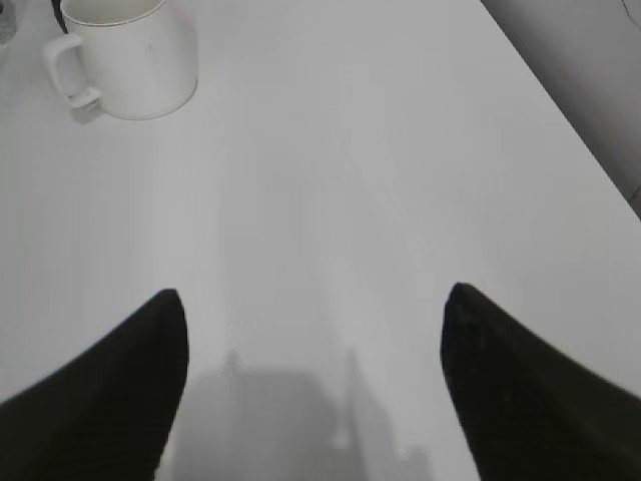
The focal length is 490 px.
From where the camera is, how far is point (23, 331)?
28.9cm

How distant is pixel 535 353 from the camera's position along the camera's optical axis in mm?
85

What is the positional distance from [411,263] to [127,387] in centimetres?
24.3

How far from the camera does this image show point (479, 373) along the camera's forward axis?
9.7cm

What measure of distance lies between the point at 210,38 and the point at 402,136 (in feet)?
0.679

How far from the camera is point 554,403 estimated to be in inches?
2.83

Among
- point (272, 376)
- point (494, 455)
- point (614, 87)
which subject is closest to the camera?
point (494, 455)

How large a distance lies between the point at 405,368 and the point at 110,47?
0.967ft

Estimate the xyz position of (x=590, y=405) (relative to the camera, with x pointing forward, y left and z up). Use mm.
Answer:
(70, -38, -26)

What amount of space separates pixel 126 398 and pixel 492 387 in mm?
65

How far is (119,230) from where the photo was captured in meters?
0.329

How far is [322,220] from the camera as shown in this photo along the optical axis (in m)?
0.330

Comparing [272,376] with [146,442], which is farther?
[272,376]

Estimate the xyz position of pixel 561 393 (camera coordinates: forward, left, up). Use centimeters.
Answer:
(7.3, -3.5, -2.5)

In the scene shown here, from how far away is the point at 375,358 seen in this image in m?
0.276

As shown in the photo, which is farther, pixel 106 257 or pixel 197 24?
pixel 197 24

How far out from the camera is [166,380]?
103 mm

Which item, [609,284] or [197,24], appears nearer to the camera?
[609,284]

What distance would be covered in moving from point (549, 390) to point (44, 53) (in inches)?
14.91

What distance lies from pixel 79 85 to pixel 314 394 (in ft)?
1.043

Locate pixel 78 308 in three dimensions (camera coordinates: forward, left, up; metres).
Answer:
(0.296, 0.146, -0.051)

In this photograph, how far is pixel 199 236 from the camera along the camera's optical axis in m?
0.325

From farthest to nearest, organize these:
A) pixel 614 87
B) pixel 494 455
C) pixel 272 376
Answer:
pixel 614 87, pixel 272 376, pixel 494 455
